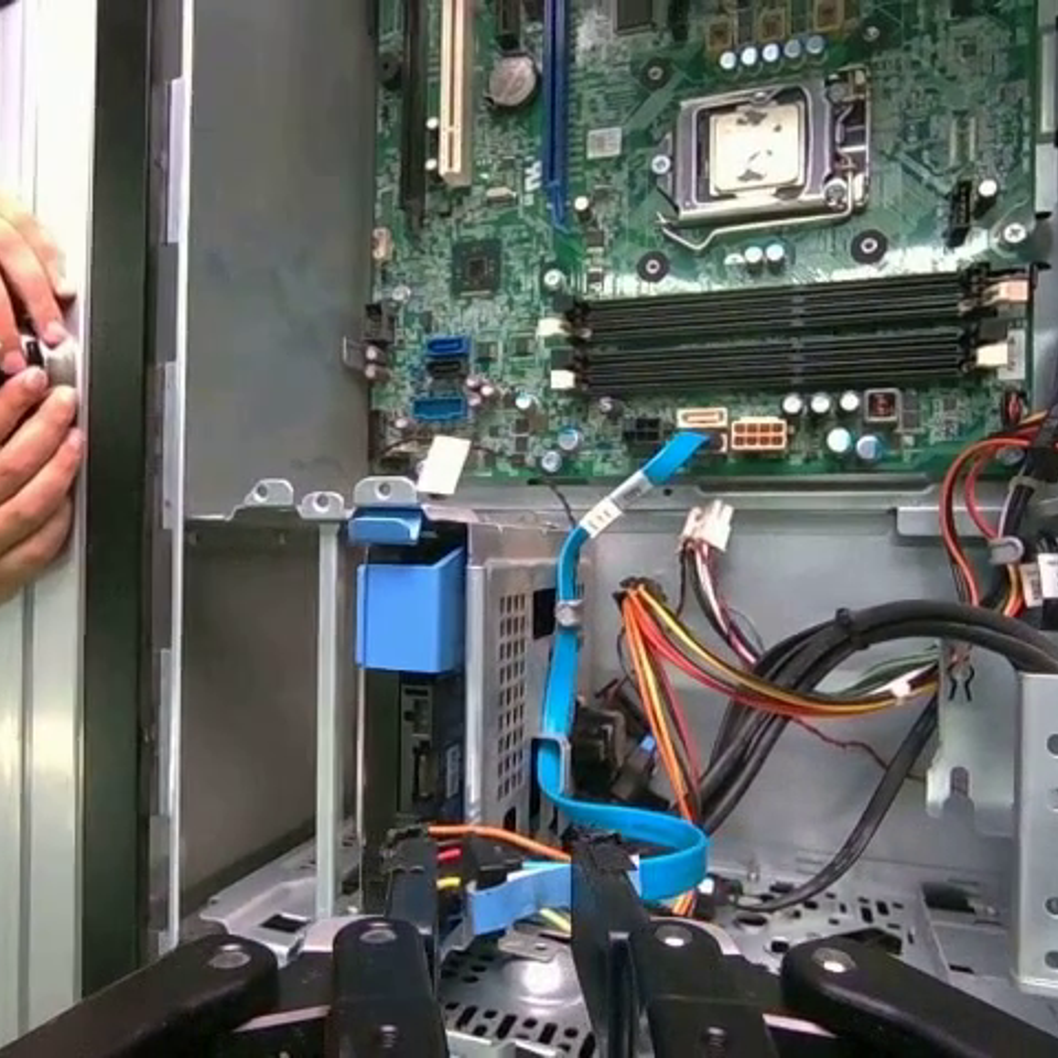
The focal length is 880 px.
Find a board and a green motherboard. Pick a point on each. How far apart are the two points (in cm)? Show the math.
Board: pixel (501, 247), depth ≈ 35.8 cm
Green motherboard: pixel (737, 221), depth ≈ 32.4 cm
Offset across the image ≈ 8.6 cm
Depth offset = 35.8 − 32.4 = 3.4 cm
Distance = √(offset across the image² + depth offset²) = √(8.6² + 3.4²) = 9.2 cm
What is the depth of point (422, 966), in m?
0.107
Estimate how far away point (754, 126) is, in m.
0.317
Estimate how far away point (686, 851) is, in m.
0.209
